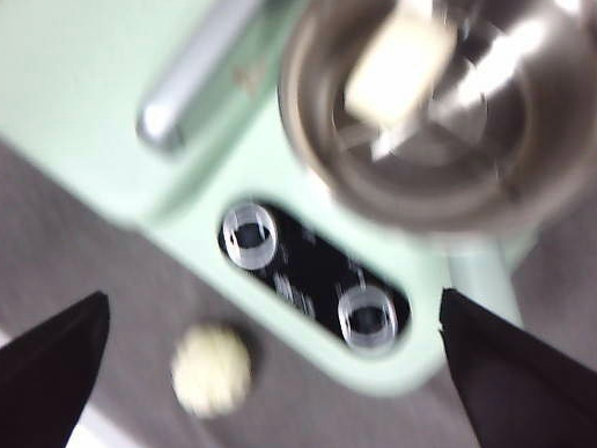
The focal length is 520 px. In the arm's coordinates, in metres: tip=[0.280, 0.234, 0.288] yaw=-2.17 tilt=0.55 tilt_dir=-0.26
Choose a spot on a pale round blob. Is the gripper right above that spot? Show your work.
Pale round blob: pixel (212, 371)
Where the gripper would land: (339, 277)
Error right in the image ~ -0.089 m
Error up in the image ~ -0.065 m
Image right, in the arm's axes = (cos(yaw), sin(yaw)) = (cos(-2.17), sin(-2.17)) = (-0.564, -0.826)
Image up, in the arm's axes = (-sin(yaw), cos(yaw)) = (0.826, -0.564)
Move = error right * image right + error up * image up = -0.089 * (-0.564, -0.826) + (-0.065) * (0.826, -0.564) = (-0.003, 0.110) m
New position = tip + move = (0.280, 0.234) + (-0.003, 0.110) = (0.277, 0.344) m
Length of the move = sqrt((-0.003)**2 + 0.110**2) = 0.110 m
Lined up (within 0.02 m)? 0.110 >= 0.02, so no
